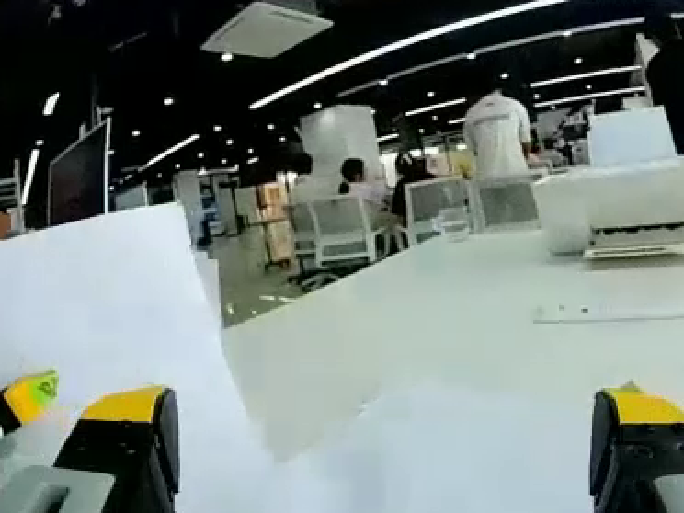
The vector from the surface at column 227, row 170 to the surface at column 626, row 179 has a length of 5.2 m.
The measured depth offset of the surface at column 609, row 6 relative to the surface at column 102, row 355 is 2.9 m.
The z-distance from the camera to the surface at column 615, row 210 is 0.6 m.
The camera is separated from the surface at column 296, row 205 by 3.4 m.
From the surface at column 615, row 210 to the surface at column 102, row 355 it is 0.8 m.
